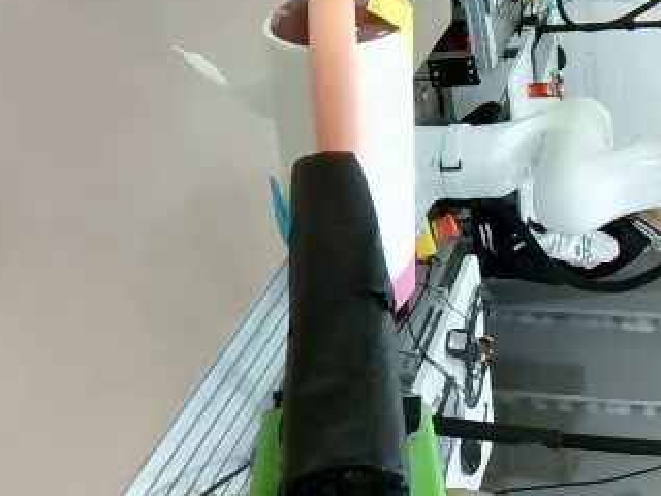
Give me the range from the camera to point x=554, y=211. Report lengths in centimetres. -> Approx. 98.2 centimetres
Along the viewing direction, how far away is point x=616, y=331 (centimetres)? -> Approx. 379.5 centimetres
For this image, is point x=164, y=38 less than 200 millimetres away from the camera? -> No
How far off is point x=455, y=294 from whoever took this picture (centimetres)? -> Approx. 138.2 centimetres
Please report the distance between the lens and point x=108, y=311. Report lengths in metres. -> Approx. 0.468 metres
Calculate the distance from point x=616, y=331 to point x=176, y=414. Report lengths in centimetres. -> Approx. 366.0 centimetres
